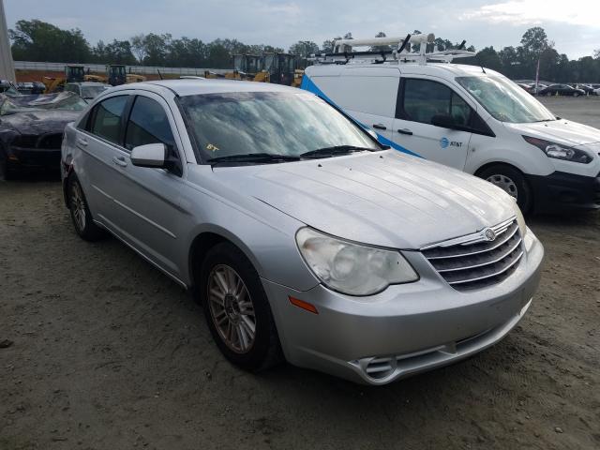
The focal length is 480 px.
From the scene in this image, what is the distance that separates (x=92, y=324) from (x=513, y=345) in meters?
2.86

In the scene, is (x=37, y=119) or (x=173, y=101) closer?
(x=173, y=101)

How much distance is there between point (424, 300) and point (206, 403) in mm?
1281

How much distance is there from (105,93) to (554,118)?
5750 millimetres

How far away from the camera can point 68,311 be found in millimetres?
3582

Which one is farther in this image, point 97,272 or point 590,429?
point 97,272

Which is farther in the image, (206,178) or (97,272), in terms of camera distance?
(97,272)

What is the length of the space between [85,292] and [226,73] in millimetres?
25121

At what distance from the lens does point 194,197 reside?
294 centimetres

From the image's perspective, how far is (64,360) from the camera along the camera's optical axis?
2971 mm

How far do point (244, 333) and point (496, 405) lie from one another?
1409 millimetres

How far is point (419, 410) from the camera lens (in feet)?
8.32

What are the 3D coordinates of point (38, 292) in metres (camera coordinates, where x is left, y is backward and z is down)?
(2.10, -3.90, 0.54)

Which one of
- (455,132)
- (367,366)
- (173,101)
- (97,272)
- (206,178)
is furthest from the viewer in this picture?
(455,132)

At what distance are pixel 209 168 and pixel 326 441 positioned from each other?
1.70 m

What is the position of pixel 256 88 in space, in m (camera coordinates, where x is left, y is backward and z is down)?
(0.35, -3.89, -1.10)

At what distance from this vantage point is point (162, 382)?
2.76 m

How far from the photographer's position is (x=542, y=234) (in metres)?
5.46

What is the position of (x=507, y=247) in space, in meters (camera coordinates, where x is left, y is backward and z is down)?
(-1.16, -2.71, 0.12)

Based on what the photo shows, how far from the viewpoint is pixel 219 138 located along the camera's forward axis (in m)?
3.25

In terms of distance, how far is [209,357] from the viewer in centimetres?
301

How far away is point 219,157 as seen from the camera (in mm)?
3127

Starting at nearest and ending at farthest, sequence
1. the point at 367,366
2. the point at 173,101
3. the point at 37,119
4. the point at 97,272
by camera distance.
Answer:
the point at 367,366 → the point at 173,101 → the point at 97,272 → the point at 37,119
